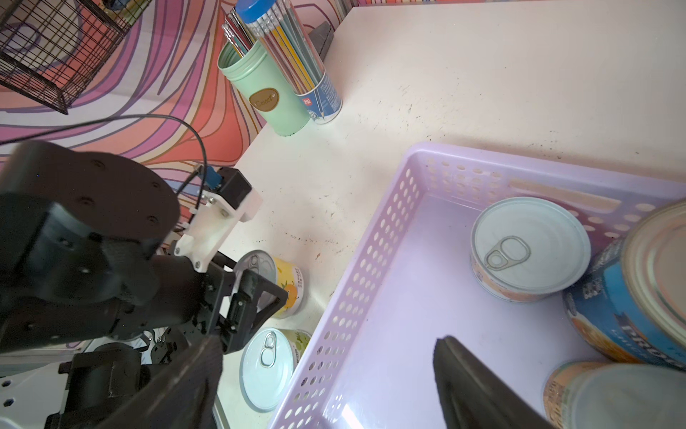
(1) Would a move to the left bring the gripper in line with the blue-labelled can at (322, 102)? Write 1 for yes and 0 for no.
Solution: 1
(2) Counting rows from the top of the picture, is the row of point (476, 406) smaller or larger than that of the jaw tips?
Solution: The row number is larger for point (476, 406).
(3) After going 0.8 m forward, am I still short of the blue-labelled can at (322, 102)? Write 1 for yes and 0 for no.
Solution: 0
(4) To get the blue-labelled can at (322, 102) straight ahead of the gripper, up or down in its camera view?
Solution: That's a move up.
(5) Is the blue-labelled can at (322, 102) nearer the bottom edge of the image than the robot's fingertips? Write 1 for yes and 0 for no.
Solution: 0.
